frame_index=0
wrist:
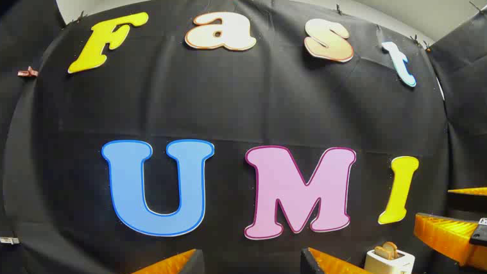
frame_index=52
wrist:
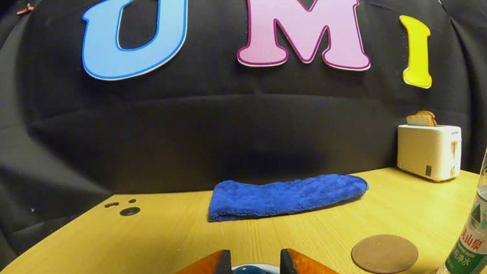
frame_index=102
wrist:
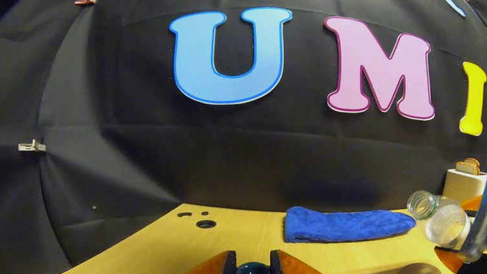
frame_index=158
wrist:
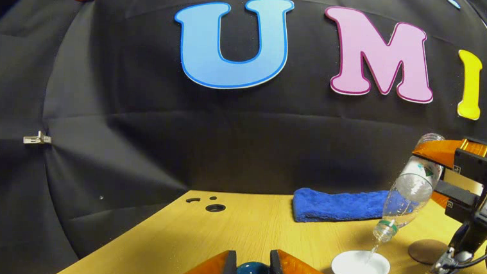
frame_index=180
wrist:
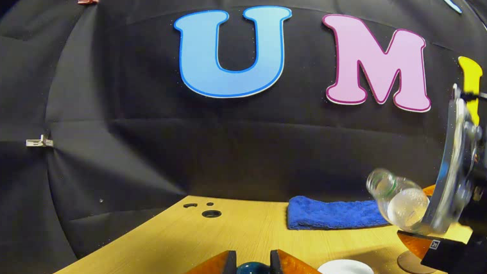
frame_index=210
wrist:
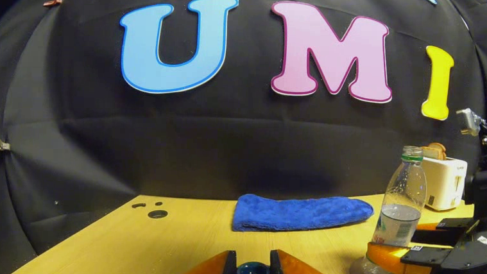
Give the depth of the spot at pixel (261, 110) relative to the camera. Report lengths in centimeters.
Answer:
Approx. 51cm.
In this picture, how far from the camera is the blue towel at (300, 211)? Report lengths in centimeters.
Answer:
Approx. 49cm.
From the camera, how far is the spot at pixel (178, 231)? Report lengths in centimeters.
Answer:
Approx. 40cm.
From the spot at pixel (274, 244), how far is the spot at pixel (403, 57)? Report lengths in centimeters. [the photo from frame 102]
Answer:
Approx. 65cm.
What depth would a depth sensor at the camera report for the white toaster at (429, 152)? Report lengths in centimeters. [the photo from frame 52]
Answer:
Approx. 39cm.
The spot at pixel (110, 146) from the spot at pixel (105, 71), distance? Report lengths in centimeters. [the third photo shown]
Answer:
Approx. 29cm.
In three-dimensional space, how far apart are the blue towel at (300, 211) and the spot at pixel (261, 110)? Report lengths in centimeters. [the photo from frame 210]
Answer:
Approx. 31cm.
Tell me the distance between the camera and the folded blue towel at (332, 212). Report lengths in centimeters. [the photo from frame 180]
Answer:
Approx. 49cm.
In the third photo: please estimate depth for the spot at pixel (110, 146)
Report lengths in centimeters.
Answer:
Approx. 59cm.
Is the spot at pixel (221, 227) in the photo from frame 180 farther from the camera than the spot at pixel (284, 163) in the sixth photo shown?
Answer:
No.
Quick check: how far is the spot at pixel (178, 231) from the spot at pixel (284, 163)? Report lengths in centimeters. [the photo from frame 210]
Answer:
Approx. 33cm.
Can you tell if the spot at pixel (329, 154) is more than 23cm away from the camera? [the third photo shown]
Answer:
Yes.
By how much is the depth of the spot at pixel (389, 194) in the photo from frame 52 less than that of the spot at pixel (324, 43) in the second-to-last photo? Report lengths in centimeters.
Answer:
10cm.
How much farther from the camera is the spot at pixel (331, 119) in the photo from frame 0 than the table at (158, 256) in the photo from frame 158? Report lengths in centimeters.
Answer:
34cm.
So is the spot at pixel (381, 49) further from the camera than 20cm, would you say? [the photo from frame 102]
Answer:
Yes.
